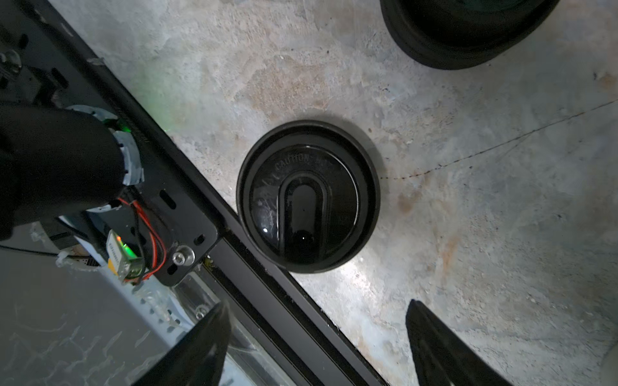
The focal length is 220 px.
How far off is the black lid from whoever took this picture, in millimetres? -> Close to 119 mm.
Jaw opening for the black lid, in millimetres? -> About 85 mm, judging by the image.
